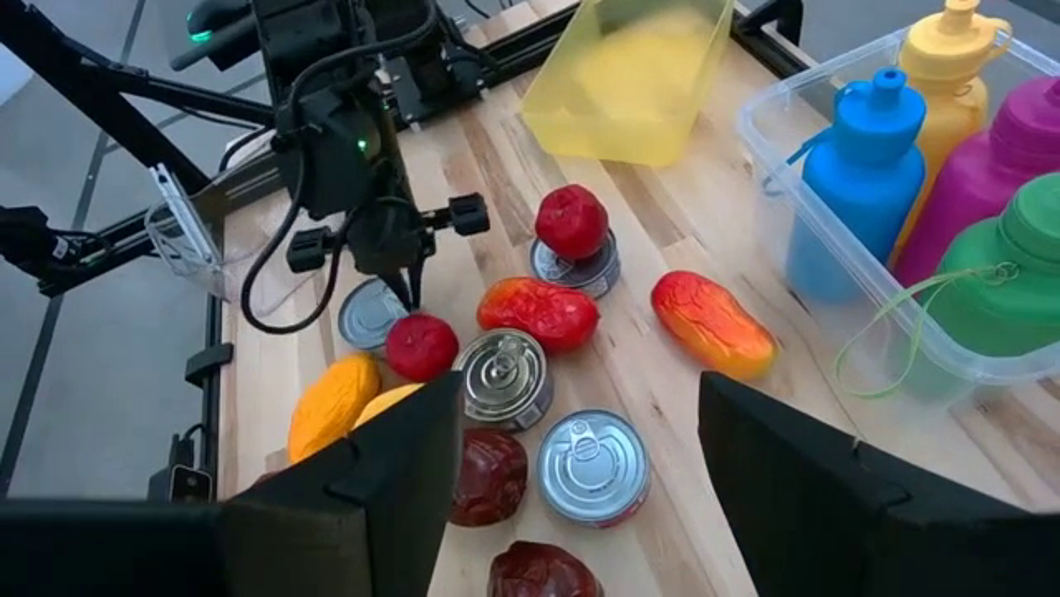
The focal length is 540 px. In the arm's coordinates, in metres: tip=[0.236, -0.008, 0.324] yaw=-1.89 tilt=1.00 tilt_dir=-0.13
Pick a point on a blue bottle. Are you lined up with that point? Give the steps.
Blue bottle: at (863, 171)
Where the gripper would land if lowered straight down: below the picture
Offset right in the picture ≈ 0.158 m
Offset up in the picture ≈ 0.222 m
Picture right, in the arm's axes = (cos(yaw), sin(yaw)) = (cos(-1.89), sin(-1.89)) = (-0.314, -0.949)
Picture up, in the arm's axes = (-sin(yaw), cos(yaw)) = (0.949, -0.314)
Move = offset right × picture right + offset up × picture up = 0.158 × (-0.314, -0.949) + 0.222 × (0.949, -0.314) = (0.161, -0.220) m
Target = tip + move = (0.236, -0.008) + (0.161, -0.220) = (0.397, -0.228) m
Length of the move = √(0.161² + (-0.220)²) = 0.273 m
Lined up (within 0.02 m)? 0.273 ≥ 0.02, so no
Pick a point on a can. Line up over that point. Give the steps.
Can: at (593, 470)
Where the gripper would land if lowered straight down: below the picture
Offset right in the picture ≈ -0.048 m
Offset up in the picture ≈ 0.084 m
Picture right, in the arm's axes = (cos(yaw), sin(yaw)) = (cos(-1.89), sin(-1.89)) = (-0.314, -0.949)
Picture up, in the arm's axes = (-sin(yaw), cos(yaw)) = (0.949, -0.314)
Move = offset right × picture right + offset up × picture up = -0.048 × (-0.314, -0.949) + 0.084 × (0.949, -0.314) = (0.095, 0.019) m
Target = tip + move = (0.236, -0.008) + (0.095, 0.019) = (0.331, 0.011) m
Length of the move = √(0.095² + 0.019²) = 0.097 m
Already lined up (within 0.02 m)? 0.097 ≥ 0.02, so no
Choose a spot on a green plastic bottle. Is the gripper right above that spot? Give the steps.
Green plastic bottle: at (999, 315)
Where the gripper would land if lowered straight down: below the picture
Offset right in the picture ≈ 0.199 m
Offset up in the picture ≈ 0.118 m
Picture right, in the arm's axes = (cos(yaw), sin(yaw)) = (cos(-1.89), sin(-1.89)) = (-0.314, -0.949)
Picture up, in the arm's axes = (-sin(yaw), cos(yaw)) = (0.949, -0.314)
Move = offset right × picture right + offset up × picture up = 0.199 × (-0.314, -0.949) + 0.118 × (0.949, -0.314) = (0.049, -0.226) m
Target = tip + move = (0.236, -0.008) + (0.049, -0.226) = (0.285, -0.234) m
Length of the move = √(0.049² + (-0.226)²) = 0.231 m
Lined up (within 0.02 m)? 0.231 ≥ 0.02, so no
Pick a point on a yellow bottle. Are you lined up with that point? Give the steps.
Yellow bottle: at (948, 48)
Where the gripper would land if lowered straight down: below the picture
Offset right in the picture ≈ 0.217 m
Offset up in the picture ≈ 0.277 m
Picture right, in the arm's axes = (cos(yaw), sin(yaw)) = (cos(-1.89), sin(-1.89)) = (-0.314, -0.949)
Picture up, in the arm's axes = (-sin(yaw), cos(yaw)) = (0.949, -0.314)
Move = offset right × picture right + offset up × picture up = 0.217 × (-0.314, -0.949) + 0.277 × (0.949, -0.314) = (0.195, -0.293) m
Target = tip + move = (0.236, -0.008) + (0.195, -0.293) = (0.431, -0.301) m
Length of the move = √(0.195² + (-0.293)²) = 0.352 m
Lined up (within 0.02 m)? 0.352 ≥ 0.02, so no
